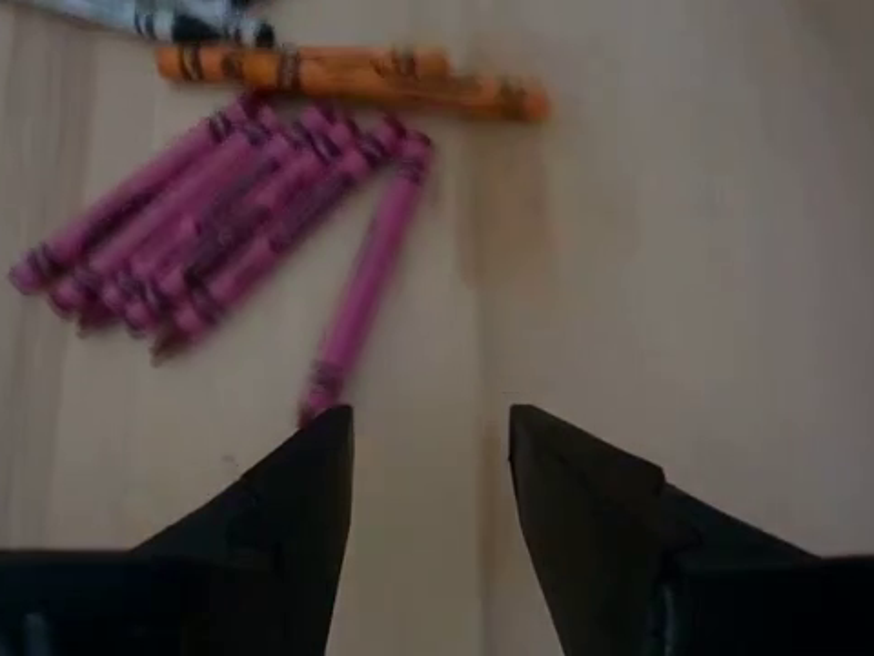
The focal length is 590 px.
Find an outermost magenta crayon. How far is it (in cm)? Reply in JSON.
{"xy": [215, 297], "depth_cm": 15.8}
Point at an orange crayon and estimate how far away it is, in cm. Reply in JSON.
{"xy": [268, 70], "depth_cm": 16.2}
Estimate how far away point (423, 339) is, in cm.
15.9
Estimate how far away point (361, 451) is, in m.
0.155
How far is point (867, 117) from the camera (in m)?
0.163
